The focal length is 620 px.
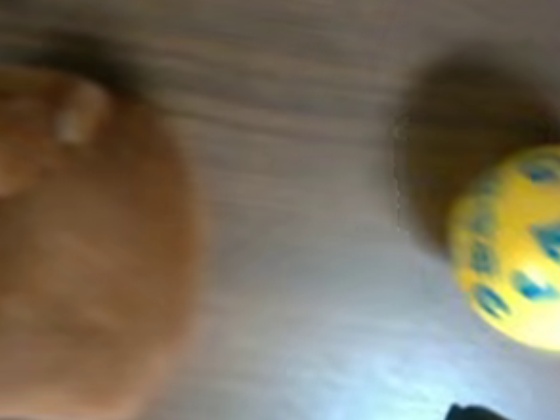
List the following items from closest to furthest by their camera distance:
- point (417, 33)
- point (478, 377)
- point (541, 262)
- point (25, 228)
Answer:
point (25, 228), point (541, 262), point (417, 33), point (478, 377)

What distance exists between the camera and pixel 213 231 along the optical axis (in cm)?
23.6

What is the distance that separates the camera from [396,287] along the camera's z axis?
0.252 metres

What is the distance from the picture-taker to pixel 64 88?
17.4cm

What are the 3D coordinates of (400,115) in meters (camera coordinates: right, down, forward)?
(0.042, -0.035, 0.238)

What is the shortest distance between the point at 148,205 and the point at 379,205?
0.097 meters

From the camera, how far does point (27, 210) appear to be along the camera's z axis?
159mm

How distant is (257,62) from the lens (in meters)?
0.226

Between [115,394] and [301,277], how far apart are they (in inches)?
3.74

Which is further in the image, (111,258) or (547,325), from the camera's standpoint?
(547,325)

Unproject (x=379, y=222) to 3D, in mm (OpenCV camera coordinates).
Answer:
(36, 5, 245)

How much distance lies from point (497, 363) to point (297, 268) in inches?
3.54

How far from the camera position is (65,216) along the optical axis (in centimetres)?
16.4

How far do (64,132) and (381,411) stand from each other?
17.2 centimetres

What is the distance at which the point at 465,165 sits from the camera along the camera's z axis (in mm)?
246

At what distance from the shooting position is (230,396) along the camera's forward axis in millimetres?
251

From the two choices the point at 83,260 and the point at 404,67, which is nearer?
the point at 83,260

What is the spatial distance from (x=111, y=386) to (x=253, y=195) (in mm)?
93

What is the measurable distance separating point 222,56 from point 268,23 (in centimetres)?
2.0

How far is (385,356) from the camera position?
258 mm

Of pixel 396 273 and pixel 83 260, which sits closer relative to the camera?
pixel 83 260

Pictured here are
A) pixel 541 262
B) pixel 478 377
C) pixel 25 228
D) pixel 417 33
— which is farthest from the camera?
pixel 478 377

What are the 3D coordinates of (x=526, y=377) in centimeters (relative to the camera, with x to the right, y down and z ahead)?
(9.5, 6.6, 26.9)
